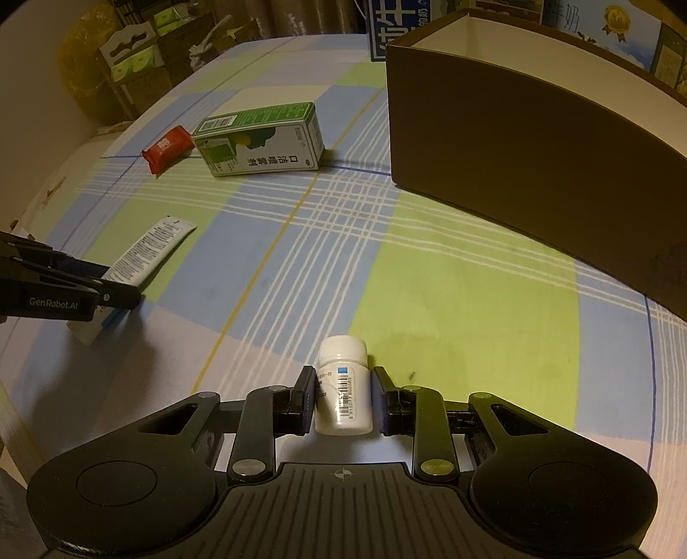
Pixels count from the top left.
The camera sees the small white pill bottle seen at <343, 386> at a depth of 13 centimeters.
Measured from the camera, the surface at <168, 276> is 23 centimeters away.
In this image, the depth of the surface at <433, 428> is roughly 7 centimeters.
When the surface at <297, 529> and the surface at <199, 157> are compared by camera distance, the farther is the surface at <199, 157>.
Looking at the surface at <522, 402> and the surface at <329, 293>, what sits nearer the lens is the surface at <522, 402>.
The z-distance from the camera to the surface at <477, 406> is 8 centimeters.
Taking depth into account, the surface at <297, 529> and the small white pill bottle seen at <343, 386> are 9 centimeters apart.
